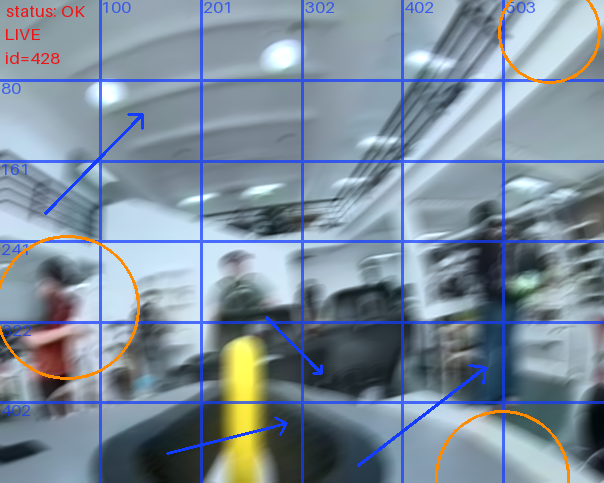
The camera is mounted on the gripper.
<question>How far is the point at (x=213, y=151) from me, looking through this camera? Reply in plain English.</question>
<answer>The point at (x=213, y=151) has a depth from the camera of 589 cm.</answer>
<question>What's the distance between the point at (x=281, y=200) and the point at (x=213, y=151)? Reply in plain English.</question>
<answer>A straight line from the point at (x=281, y=200) to the point at (x=213, y=151) would be 350 cm long.</answer>
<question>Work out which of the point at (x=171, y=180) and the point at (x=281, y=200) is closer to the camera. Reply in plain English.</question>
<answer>Depth-wise, of the point at (x=171, y=180) and the point at (x=281, y=200), the nearer is the point at (x=171, y=180).</answer>
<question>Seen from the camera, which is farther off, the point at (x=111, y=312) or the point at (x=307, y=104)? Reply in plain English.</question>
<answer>Of the two, the point at (x=111, y=312) and the point at (x=307, y=104), the farther is the point at (x=307, y=104).</answer>
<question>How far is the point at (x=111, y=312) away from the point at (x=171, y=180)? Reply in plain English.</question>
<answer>Measured point to point, the point at (x=111, y=312) and the point at (x=171, y=180) are 494 cm apart.</answer>
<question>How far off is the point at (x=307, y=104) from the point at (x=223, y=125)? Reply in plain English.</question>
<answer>The vector from the point at (x=223, y=125) to the point at (x=307, y=104) has a length of 220 cm.</answer>
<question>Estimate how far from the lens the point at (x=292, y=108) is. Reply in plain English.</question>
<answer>In this image, the depth of the point at (x=292, y=108) is roughly 539 cm.</answer>
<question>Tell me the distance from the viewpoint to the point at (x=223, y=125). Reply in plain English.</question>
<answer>Seen from the camera, the point at (x=223, y=125) lies at a depth of 524 cm.</answer>
